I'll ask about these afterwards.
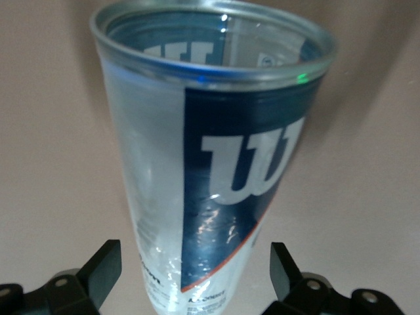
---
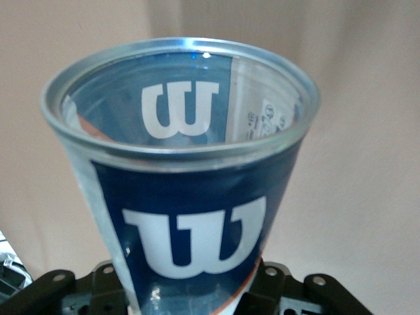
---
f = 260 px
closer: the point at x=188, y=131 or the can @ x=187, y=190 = the can @ x=187, y=190
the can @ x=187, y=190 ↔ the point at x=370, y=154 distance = 0.18 metres
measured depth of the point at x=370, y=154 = 0.19 metres
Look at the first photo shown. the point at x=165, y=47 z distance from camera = 0.12 metres
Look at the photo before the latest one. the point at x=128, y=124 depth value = 0.09 metres
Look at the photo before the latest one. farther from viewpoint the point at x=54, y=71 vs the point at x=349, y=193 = the point at x=349, y=193
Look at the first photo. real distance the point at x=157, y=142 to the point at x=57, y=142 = 0.12 metres
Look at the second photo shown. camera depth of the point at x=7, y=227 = 0.35 metres
